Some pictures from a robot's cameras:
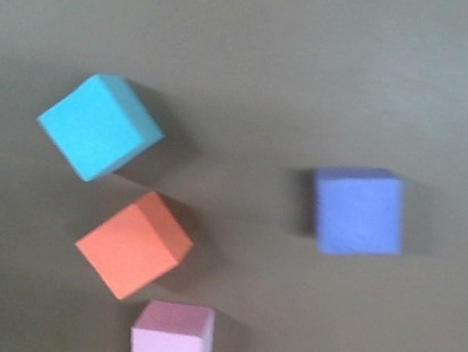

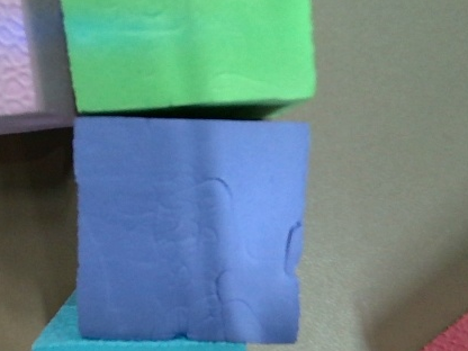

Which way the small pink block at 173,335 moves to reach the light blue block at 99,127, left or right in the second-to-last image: left.
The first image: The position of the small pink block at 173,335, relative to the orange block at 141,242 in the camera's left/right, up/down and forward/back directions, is 2.2 cm to the right, 7.7 cm down and 1.9 cm forward.
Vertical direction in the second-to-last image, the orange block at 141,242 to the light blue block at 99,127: up.
